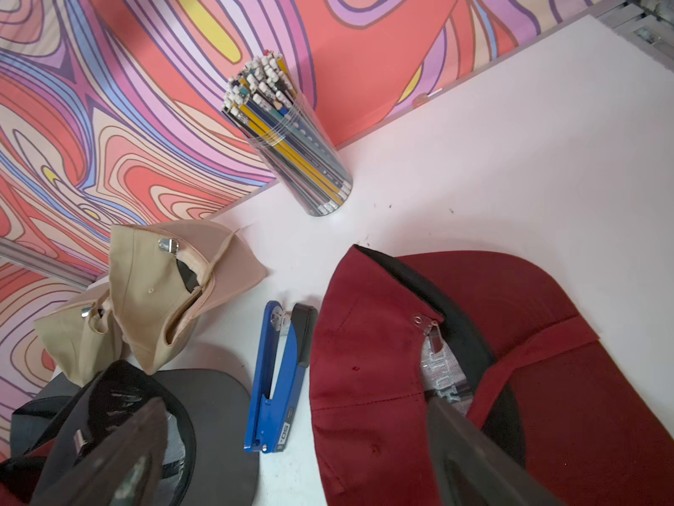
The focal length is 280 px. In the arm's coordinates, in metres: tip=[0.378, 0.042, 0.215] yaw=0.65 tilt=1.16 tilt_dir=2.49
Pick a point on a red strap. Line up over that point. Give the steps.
Red strap: pixel (567, 334)
Where the gripper would land: (421, 448)
Error right in the image ≈ 0.122 m
Error up in the image ≈ 0.068 m
Image right, in the arm's axes = (cos(yaw), sin(yaw)) = (cos(0.65), sin(0.65)) = (0.796, 0.605)
Image up, in the arm's axes = (-sin(yaw), cos(yaw)) = (-0.605, 0.796)
Move = error right * image right + error up * image up = 0.122 * (0.796, 0.605) + 0.068 * (-0.605, 0.796) = (0.056, 0.128) m
Target = tip + move = (0.378, 0.042) + (0.056, 0.128) = (0.434, 0.170) m
Distance to move = sqrt(0.056^2 + 0.128^2) = 0.140 m
Lined up before the move (within 0.02 m)? 0.140 >= 0.02, so no
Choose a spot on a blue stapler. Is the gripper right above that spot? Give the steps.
Blue stapler: pixel (272, 412)
Where the gripper would land: (421, 448)
Error right in the image ≈ -0.146 m
Error up in the image ≈ 0.033 m
Image right, in the arm's axes = (cos(yaw), sin(yaw)) = (cos(0.65), sin(0.65)) = (0.796, 0.605)
Image up, in the arm's axes = (-sin(yaw), cos(yaw)) = (-0.605, 0.796)
Move = error right * image right + error up * image up = -0.146 * (0.796, 0.605) + 0.033 * (-0.605, 0.796) = (-0.136, -0.062) m
Target = tip + move = (0.378, 0.042) + (-0.136, -0.062) = (0.242, -0.020) m
Distance to move = sqrt((-0.136)^2 + (-0.062)^2) = 0.149 m
Lined up (within 0.02 m)? 0.149 >= 0.02, so no
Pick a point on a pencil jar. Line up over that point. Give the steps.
Pencil jar: pixel (266, 106)
Where the gripper would land: (421, 448)
Error right in the image ≈ -0.058 m
Error up in the image ≈ 0.273 m
Image right, in the arm's axes = (cos(yaw), sin(yaw)) = (cos(0.65), sin(0.65)) = (0.796, 0.605)
Image up, in the arm's axes = (-sin(yaw), cos(yaw)) = (-0.605, 0.796)
Move = error right * image right + error up * image up = -0.058 * (0.796, 0.605) + 0.273 * (-0.605, 0.796) = (-0.211, 0.182) m
Target = tip + move = (0.378, 0.042) + (-0.211, 0.182) = (0.167, 0.224) m
Distance to move = sqrt((-0.211)^2 + 0.182^2) = 0.279 m
Lined up before the move (within 0.02 m)? 0.279 >= 0.02, so no
